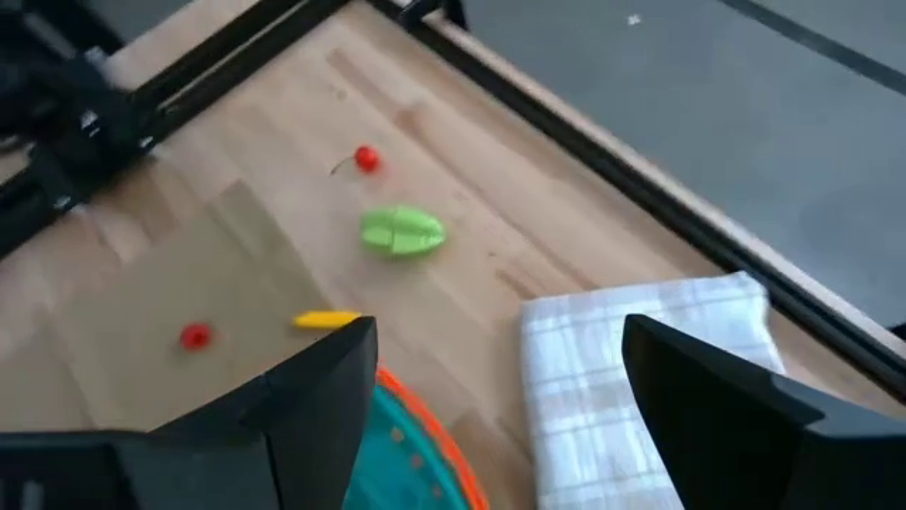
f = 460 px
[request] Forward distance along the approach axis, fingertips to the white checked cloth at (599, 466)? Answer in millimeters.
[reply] ~163 millimeters
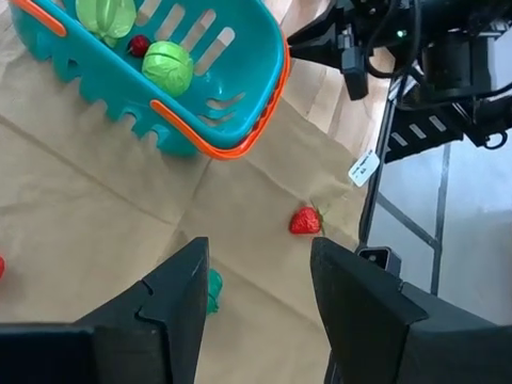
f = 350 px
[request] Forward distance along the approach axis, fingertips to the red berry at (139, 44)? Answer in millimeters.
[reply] ~272 millimeters
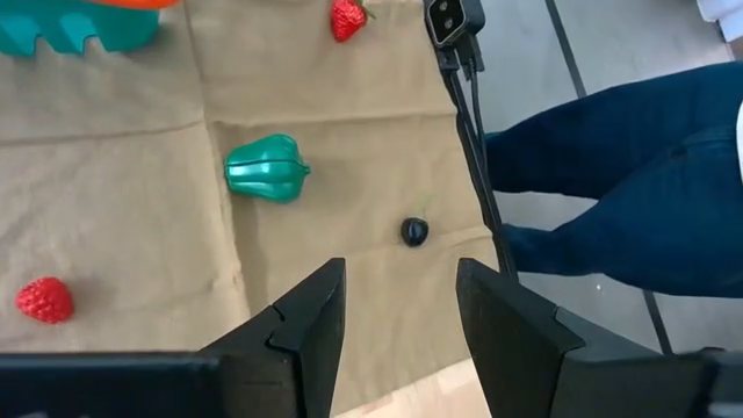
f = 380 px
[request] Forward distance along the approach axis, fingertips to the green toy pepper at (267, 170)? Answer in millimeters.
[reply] ~159 millimeters
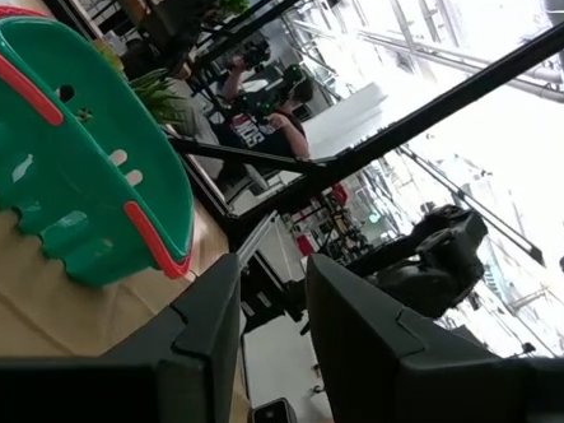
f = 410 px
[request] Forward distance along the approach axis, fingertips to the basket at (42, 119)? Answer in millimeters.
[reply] ~165 millimeters
